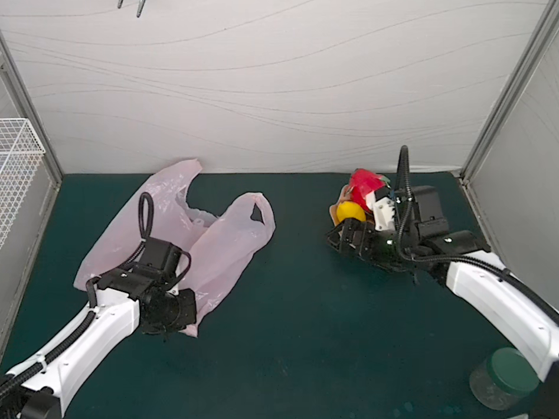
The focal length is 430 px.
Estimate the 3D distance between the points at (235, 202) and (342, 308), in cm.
35.7
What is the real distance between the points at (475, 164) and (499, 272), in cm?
77.4
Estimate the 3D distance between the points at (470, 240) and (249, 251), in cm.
48.6
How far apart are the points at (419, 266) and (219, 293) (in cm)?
46.3
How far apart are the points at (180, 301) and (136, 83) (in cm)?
57.5
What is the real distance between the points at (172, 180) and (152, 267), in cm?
42.8
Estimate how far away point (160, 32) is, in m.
0.94
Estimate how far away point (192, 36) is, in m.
0.96
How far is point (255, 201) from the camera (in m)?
1.10
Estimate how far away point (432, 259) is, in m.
0.62
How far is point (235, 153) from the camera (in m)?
1.22
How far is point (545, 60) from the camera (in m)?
0.98
